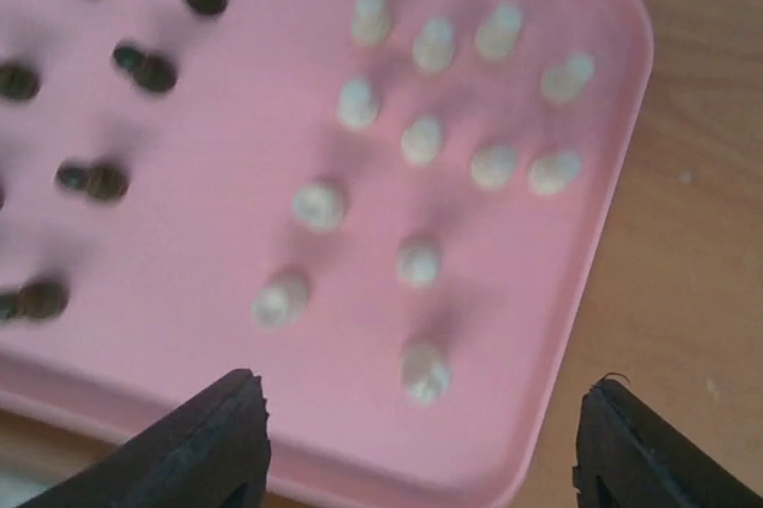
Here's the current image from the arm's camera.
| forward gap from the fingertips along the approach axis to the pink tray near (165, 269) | 106 mm |
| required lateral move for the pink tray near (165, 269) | Left |
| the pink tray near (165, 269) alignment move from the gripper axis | 98 mm to the left; 40 mm down |
